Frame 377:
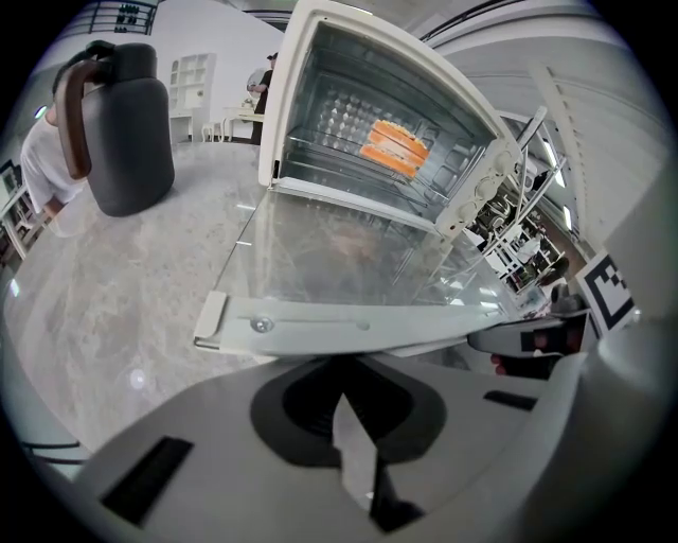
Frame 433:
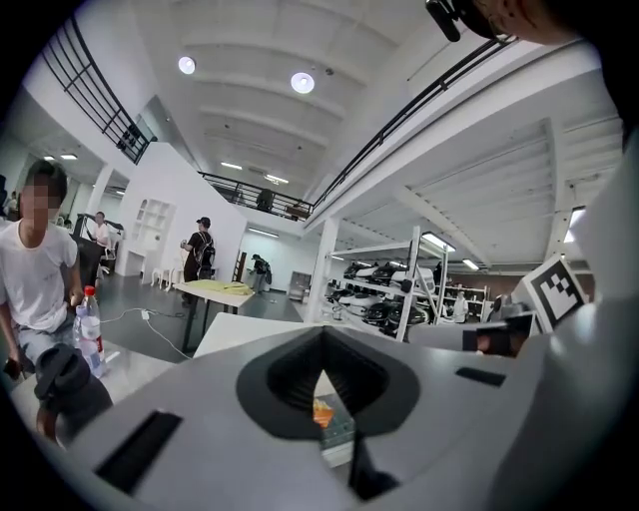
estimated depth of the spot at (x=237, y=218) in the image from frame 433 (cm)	313
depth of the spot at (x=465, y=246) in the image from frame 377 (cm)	40
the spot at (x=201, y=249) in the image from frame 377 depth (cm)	13
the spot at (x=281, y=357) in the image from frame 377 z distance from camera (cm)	8
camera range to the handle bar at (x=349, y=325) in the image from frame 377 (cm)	10
